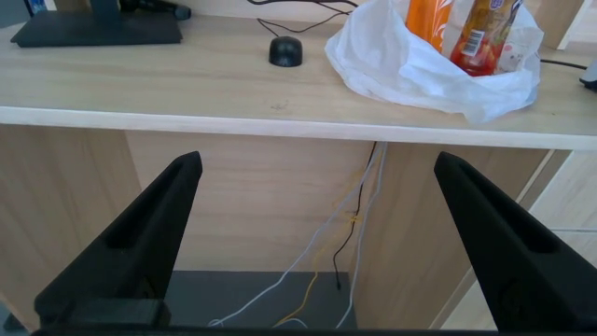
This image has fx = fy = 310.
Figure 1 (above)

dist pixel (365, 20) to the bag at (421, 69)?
approx. 16.1 cm
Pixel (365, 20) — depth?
approx. 40.2 cm
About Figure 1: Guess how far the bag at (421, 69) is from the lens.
approx. 28.6 cm
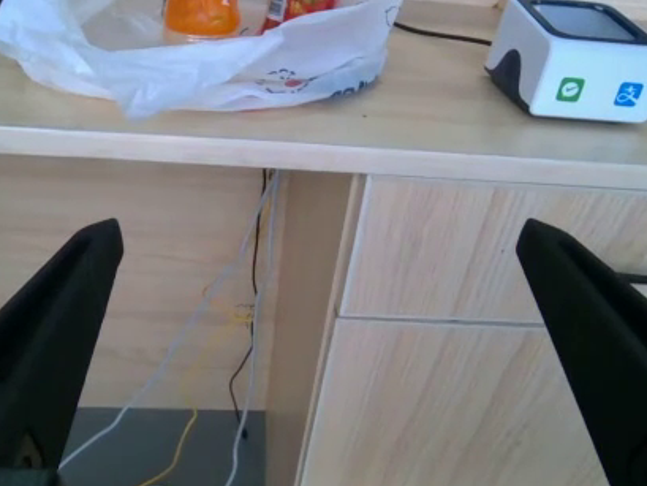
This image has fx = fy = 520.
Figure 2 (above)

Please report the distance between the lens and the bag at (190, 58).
approx. 30.0 cm
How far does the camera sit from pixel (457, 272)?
approx. 41.0 cm
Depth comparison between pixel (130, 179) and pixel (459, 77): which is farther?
pixel (130, 179)
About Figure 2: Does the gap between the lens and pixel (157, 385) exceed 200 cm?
no
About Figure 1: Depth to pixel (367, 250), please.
approx. 100.5 cm
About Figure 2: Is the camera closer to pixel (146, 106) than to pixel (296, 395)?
yes
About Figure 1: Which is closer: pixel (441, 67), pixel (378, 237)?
pixel (441, 67)
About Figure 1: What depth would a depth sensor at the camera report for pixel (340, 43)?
approx. 42.8 cm
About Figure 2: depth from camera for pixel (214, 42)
approx. 31.6 cm
